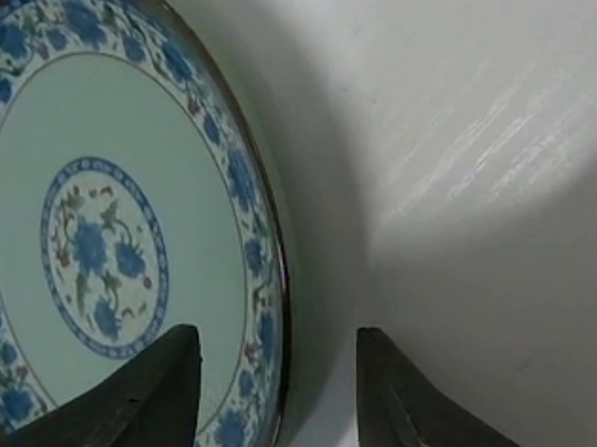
Query: how much further back is the teal-blue plate at (90, 239) compared to pixel (277, 61)
(Unit: cm)
Result: 4.2 cm
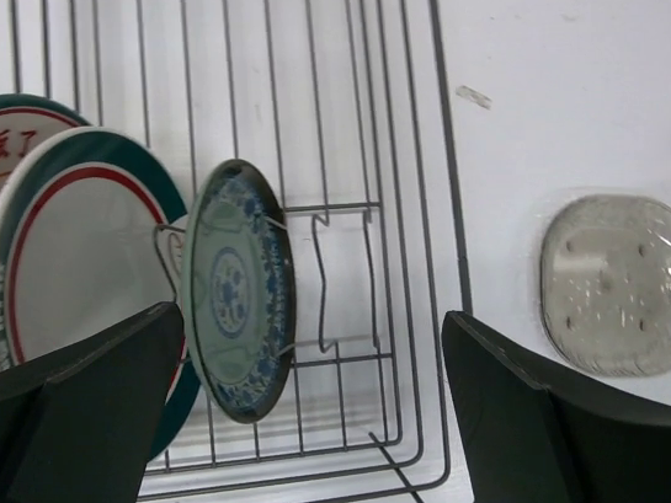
Query: how much further back is the blue patterned plate at (237, 288) compared to the dark-rimmed plate at (76, 272)
(Unit: cm)
Result: 5.6 cm
